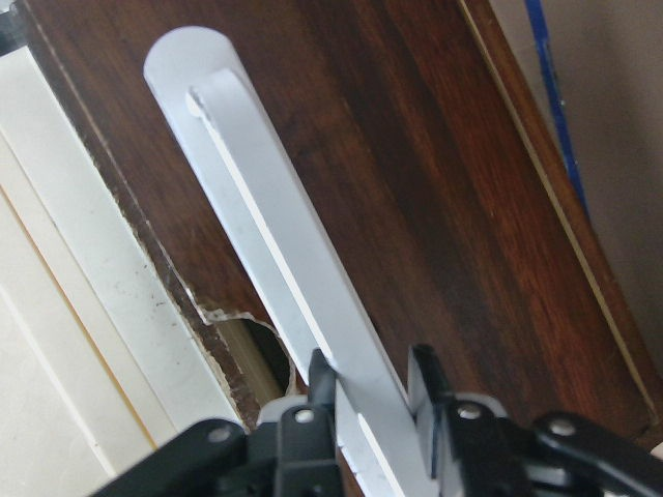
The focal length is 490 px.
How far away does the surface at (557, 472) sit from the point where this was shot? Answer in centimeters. It's about 9.9 centimeters away.
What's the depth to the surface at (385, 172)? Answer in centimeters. I'd say 23.6 centimeters.
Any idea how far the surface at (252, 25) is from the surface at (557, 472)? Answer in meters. About 0.210 meters apart.
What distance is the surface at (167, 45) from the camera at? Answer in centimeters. It's 15.2 centimeters away.
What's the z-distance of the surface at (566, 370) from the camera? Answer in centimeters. Maybe 25.6 centimeters.
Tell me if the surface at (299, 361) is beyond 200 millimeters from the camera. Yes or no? no
